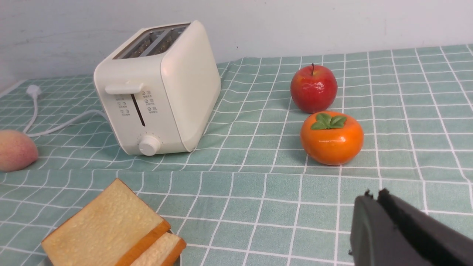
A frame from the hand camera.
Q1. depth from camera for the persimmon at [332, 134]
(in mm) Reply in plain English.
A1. Relative to the camera, the persimmon at [332, 134] sits at a depth of 442mm.

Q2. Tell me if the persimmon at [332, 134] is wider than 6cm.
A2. yes

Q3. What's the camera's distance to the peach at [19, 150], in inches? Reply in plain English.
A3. In this image, the depth of the peach at [19, 150] is roughly 23.5in.

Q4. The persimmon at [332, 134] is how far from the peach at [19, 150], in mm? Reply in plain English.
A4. The peach at [19, 150] and the persimmon at [332, 134] are 539mm apart.

